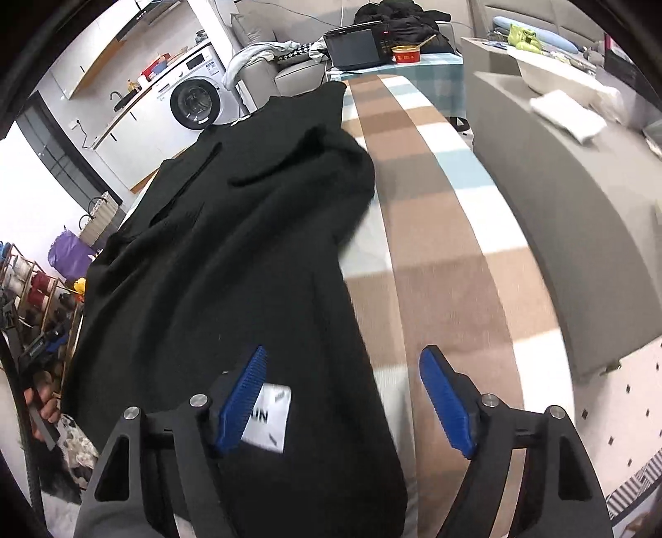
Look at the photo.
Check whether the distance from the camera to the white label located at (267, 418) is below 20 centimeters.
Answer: Yep.
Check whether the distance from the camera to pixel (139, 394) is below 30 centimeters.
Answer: Yep.
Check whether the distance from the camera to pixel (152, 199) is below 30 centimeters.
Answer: Nope.
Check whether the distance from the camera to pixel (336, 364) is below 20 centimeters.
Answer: Yep.
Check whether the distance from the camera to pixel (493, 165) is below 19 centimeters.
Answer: Nope.
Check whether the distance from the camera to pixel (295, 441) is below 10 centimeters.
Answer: Nope.
